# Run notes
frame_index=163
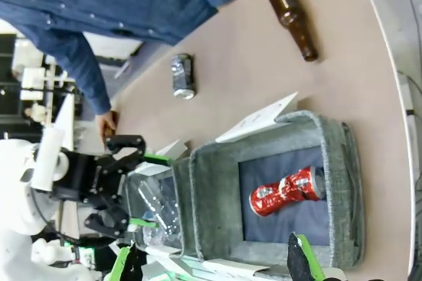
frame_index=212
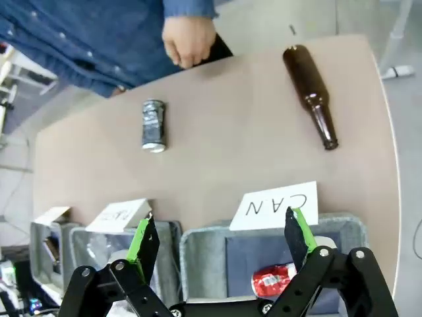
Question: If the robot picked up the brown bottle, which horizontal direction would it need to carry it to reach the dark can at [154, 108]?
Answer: left

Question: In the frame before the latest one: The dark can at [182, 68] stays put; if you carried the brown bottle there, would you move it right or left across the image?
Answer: left

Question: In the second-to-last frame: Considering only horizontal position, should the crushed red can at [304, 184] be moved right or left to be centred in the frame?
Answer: left

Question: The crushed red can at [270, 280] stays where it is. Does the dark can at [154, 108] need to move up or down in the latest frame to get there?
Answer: down

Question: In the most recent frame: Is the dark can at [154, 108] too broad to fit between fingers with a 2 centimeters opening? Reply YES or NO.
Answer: YES

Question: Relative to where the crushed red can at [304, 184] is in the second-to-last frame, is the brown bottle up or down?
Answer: up

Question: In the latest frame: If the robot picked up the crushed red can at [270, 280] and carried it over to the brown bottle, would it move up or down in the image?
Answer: up

